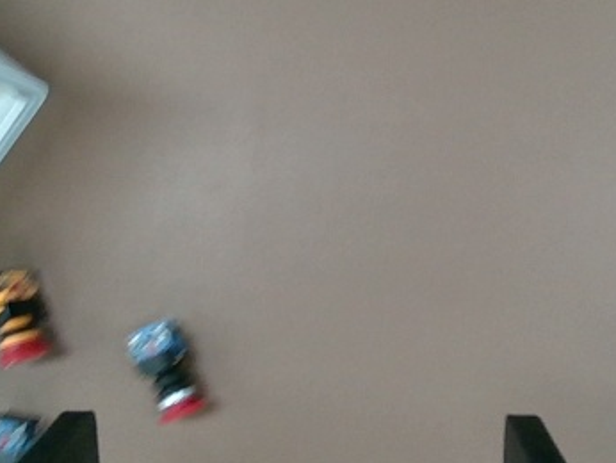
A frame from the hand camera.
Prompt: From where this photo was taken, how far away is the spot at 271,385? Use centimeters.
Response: 57.1

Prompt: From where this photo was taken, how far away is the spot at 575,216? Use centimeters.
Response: 52.5

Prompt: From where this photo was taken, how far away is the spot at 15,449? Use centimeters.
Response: 58.7

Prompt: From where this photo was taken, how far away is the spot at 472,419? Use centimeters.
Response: 53.9

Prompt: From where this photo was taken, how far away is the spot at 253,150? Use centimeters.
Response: 57.6

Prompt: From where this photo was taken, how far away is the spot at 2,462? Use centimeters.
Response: 58.9

